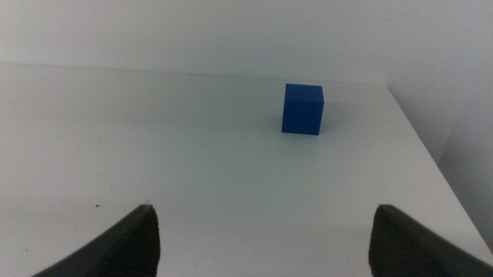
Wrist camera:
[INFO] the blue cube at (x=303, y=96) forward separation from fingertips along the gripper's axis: 33.9 cm.
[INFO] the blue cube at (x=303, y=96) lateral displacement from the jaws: Right: 6.5 cm.
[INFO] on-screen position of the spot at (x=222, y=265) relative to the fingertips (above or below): Below.
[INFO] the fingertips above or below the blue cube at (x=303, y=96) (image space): Below.
